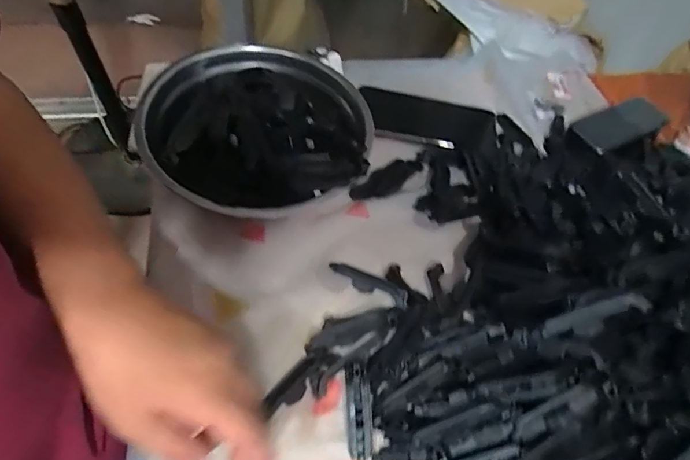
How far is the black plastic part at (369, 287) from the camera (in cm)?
40.3
